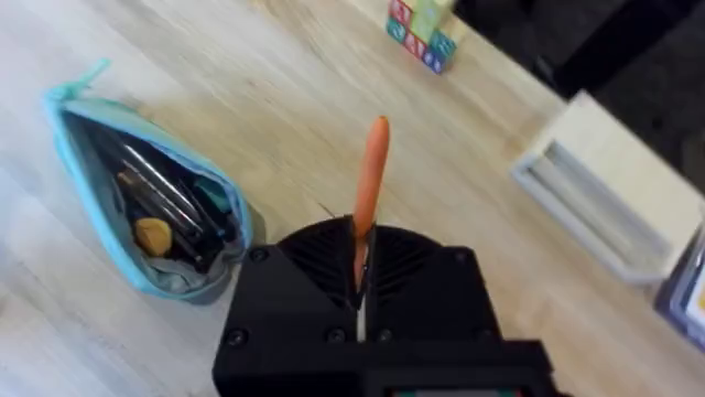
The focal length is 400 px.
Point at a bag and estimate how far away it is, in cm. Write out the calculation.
Location: (84, 117)
Opposite edges: (45, 95), (227, 278)
Size in pixels = √((227 − 45)² + (278 − 95)²) = 258 px
True size ≈ 21.4 cm
Distance = focal length × true size / size in pixels = 400 × 21.4 / 258 = 33.2 cm
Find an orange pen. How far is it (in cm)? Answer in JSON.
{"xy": [378, 138], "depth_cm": 17.1}
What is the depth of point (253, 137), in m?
0.445
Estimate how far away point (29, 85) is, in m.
0.426
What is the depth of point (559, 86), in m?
1.533
